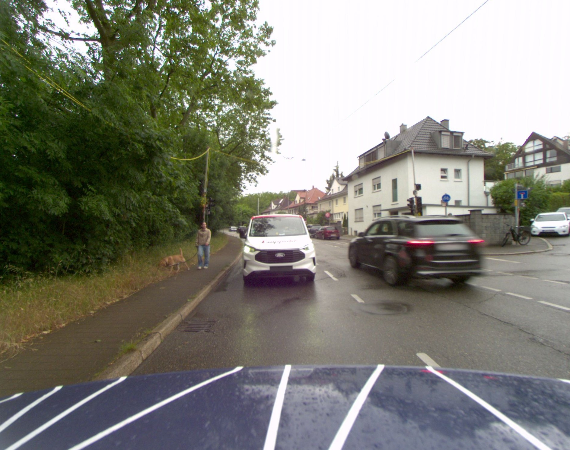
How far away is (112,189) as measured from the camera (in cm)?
640

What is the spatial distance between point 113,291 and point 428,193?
2480cm

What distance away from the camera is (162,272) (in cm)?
863

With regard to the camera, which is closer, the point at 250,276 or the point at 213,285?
the point at 250,276

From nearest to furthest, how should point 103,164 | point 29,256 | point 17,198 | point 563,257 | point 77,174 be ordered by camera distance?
point 17,198 → point 29,256 → point 77,174 → point 103,164 → point 563,257

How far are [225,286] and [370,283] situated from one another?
4125 mm

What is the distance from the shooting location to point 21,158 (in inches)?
167

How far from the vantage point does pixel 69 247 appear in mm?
6960

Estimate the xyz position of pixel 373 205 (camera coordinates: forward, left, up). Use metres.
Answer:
(29.55, -9.62, 2.07)

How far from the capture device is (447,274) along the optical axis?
193 inches

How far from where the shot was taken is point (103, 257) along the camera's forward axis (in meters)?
7.45

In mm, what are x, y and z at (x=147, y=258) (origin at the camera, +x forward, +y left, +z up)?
(9429, 4687, -1152)

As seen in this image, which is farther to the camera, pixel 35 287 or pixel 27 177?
pixel 35 287

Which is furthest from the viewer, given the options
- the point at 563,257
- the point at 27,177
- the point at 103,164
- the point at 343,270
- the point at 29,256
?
the point at 563,257

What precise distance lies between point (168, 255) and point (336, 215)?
47477mm

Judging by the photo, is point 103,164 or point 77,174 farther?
point 103,164

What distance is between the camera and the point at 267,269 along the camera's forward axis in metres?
6.85

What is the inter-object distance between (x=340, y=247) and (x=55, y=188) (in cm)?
1590

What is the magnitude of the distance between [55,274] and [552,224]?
80.1ft

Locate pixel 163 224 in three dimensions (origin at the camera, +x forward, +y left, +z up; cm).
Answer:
(1033, 455, 3)

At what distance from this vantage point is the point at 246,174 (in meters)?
31.2

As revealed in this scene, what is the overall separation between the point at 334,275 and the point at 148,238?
7.41 meters

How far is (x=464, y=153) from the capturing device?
24.0m
